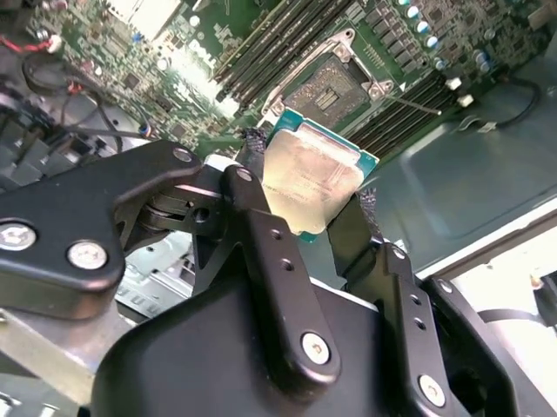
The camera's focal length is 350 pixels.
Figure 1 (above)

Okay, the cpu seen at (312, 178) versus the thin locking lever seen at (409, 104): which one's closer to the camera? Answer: It's the cpu.
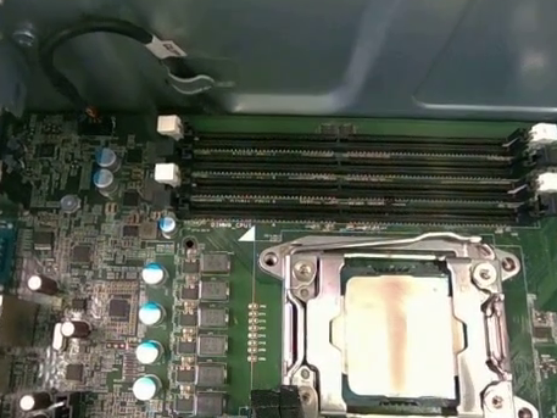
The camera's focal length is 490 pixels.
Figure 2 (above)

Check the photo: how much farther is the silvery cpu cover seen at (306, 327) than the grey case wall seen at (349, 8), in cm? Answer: Around 2.9 cm, I think.
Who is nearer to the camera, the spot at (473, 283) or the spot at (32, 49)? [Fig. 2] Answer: The spot at (32, 49) is closer.
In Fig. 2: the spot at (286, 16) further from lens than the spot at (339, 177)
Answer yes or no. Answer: No.
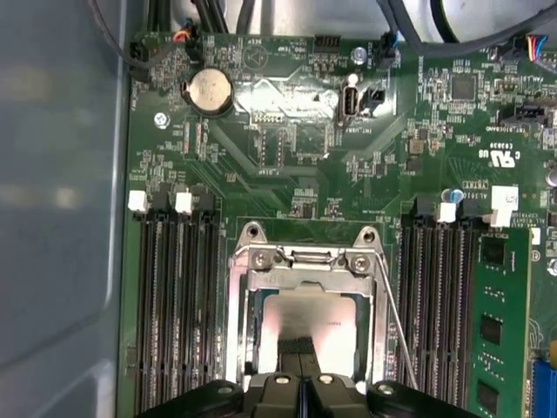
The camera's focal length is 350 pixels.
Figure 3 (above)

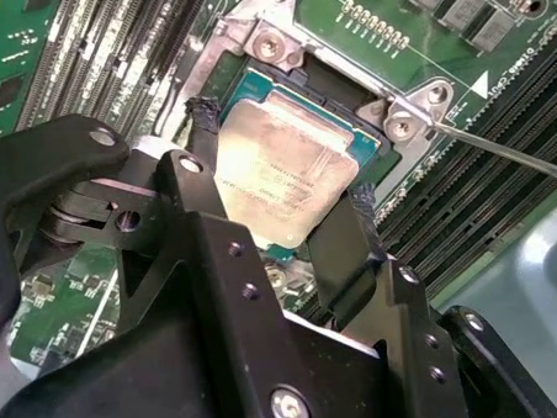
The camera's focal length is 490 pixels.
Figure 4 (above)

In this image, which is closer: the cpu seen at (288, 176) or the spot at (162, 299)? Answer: That's the spot at (162, 299).
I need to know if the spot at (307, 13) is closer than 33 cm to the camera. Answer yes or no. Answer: Yes.
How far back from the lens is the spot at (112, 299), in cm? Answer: That's 19.1 cm.
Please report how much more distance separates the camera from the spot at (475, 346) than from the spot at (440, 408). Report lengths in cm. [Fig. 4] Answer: It's 3.1 cm farther away.
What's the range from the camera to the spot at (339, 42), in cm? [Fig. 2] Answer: 16.7 cm or so.
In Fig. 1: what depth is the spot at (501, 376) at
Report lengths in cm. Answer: Approximately 8.4 cm.
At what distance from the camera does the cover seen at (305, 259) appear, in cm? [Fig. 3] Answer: Maybe 16.0 cm.
